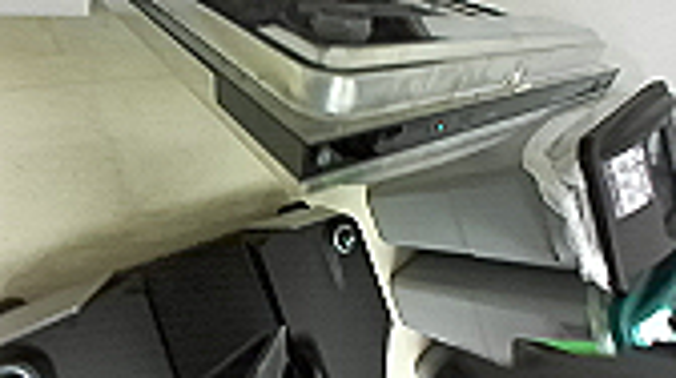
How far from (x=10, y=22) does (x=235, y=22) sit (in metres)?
0.689

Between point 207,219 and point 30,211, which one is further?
point 207,219

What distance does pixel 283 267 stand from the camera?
0.666m

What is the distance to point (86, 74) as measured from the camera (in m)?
0.767

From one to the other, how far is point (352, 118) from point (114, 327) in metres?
0.485

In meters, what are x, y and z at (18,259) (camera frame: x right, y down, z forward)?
(-0.595, 0.131, 0.678)

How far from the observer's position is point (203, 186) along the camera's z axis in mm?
878

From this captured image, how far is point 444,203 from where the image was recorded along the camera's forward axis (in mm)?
922

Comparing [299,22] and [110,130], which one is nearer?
[299,22]

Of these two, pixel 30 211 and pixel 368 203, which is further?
pixel 368 203

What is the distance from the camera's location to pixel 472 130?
38.4 cm

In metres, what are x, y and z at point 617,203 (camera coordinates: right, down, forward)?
(0.501, 0.025, 0.653)

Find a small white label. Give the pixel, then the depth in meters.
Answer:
(629, 182), 0.682 meters

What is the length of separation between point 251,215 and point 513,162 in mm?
626

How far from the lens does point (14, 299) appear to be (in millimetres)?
659

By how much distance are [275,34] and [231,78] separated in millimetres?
52

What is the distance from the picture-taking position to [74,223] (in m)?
0.733

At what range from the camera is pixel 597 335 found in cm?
69.9
